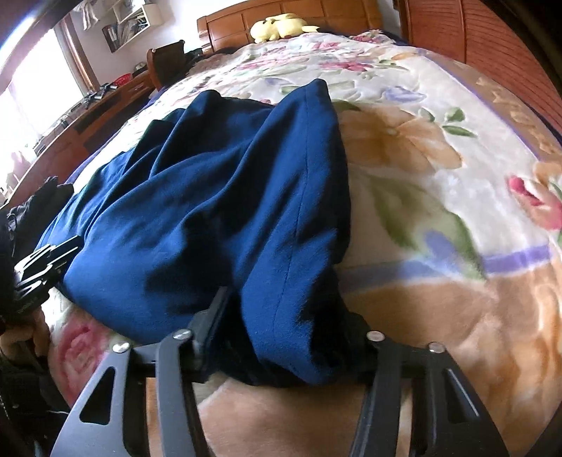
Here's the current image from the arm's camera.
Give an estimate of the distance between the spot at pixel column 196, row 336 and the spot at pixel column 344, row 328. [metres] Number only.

0.057

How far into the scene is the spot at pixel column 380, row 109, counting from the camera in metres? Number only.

0.220

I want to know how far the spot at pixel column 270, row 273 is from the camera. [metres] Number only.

0.102

